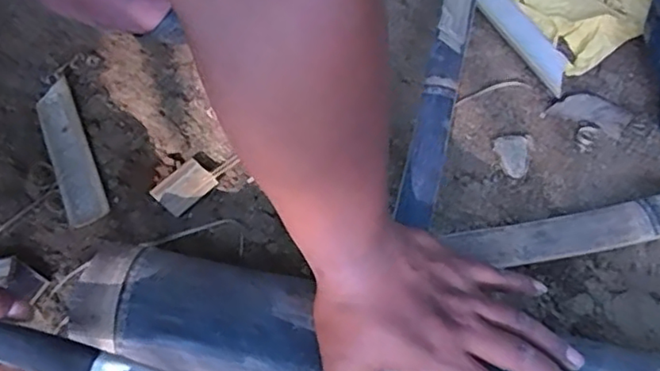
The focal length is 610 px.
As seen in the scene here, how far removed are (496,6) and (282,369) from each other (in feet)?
1.298

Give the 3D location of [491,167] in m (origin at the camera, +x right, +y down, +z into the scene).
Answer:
(0.146, -0.016, 0.554)

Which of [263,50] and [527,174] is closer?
[263,50]

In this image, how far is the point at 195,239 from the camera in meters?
0.537

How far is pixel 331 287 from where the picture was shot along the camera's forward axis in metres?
0.383

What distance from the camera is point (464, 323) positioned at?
1.254 ft

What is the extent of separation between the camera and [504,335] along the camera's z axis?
1.261 feet

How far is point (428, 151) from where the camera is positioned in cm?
47.5

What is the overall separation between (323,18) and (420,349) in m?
0.221

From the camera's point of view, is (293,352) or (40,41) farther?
(40,41)

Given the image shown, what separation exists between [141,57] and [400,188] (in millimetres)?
310

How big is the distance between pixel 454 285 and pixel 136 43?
404mm

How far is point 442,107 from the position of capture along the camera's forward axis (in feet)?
1.631

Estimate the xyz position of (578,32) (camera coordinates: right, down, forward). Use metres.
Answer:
(0.238, -0.147, 0.586)

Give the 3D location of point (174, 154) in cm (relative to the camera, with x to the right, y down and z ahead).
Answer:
(-14.6, -2.9, 57.1)

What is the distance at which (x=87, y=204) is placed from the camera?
0.546m

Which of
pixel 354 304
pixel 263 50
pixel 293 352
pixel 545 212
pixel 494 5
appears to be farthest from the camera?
pixel 494 5

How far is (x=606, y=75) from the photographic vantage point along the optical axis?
58.2 centimetres

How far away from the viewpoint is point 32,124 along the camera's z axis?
0.580 meters

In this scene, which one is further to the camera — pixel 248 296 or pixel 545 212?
pixel 545 212

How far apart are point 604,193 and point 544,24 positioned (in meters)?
0.174

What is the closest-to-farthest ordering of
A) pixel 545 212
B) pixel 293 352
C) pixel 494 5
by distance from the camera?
pixel 293 352, pixel 545 212, pixel 494 5

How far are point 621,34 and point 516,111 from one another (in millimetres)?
124
